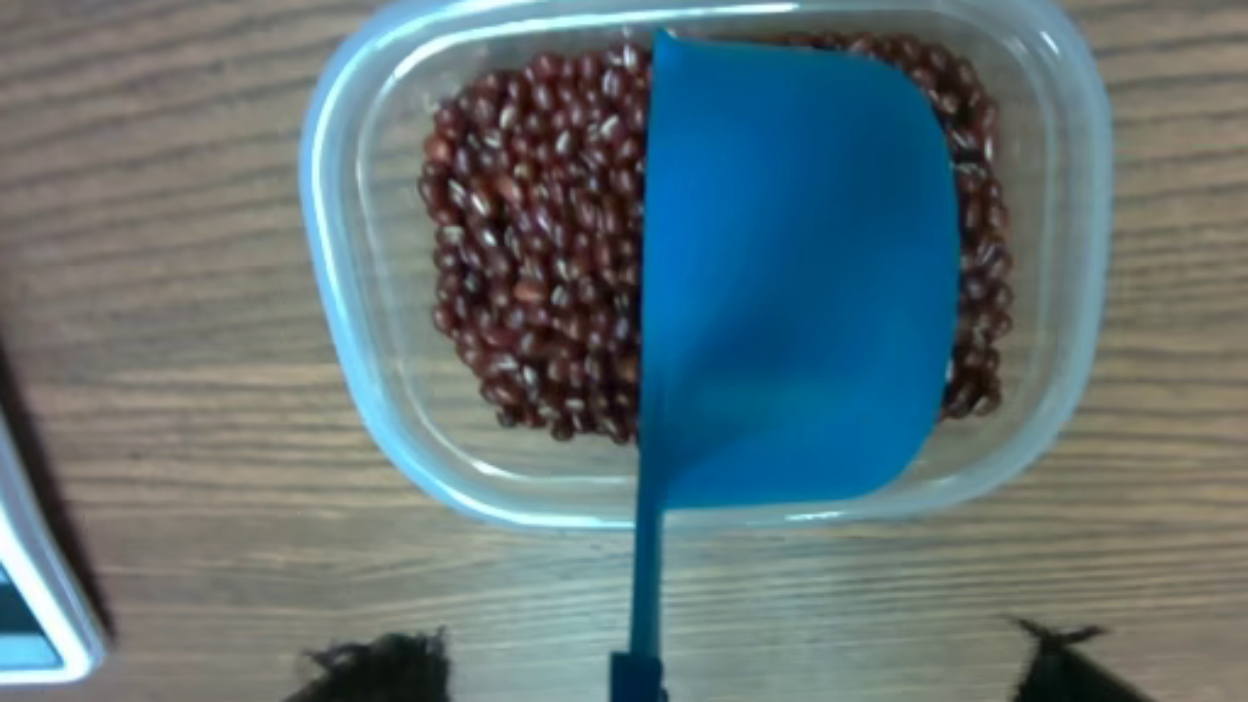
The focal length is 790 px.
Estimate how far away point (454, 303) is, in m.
0.178
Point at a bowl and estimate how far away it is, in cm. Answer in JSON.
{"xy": [537, 3], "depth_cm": 14.3}
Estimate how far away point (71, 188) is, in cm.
22.6
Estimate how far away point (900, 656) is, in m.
0.283
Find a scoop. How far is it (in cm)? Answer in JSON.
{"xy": [803, 242], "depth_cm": 11.3}
